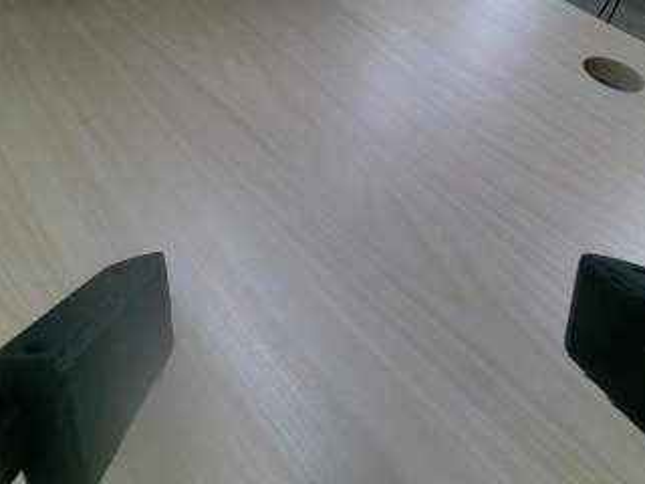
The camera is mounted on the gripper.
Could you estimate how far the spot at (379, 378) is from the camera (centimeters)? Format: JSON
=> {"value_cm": 17.3}
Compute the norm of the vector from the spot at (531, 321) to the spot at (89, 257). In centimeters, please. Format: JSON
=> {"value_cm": 19.8}
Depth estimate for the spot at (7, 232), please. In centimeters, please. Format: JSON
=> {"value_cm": 19.3}
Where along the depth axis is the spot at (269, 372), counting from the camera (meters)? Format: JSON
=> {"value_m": 0.170}
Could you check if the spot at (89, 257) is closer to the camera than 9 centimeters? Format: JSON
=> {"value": false}
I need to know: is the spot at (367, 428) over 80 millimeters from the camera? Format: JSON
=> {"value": true}
